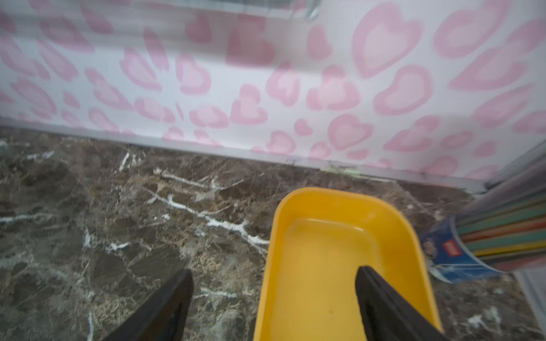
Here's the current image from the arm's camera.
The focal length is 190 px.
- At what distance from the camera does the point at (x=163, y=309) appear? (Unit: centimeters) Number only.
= 8.0
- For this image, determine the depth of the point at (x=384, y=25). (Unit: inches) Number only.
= 8.5
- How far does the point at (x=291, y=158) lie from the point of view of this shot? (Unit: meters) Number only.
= 0.372
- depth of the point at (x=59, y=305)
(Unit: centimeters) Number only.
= 23.2
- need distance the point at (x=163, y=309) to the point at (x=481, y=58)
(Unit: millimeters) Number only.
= 373
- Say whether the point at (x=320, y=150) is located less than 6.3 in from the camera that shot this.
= nope
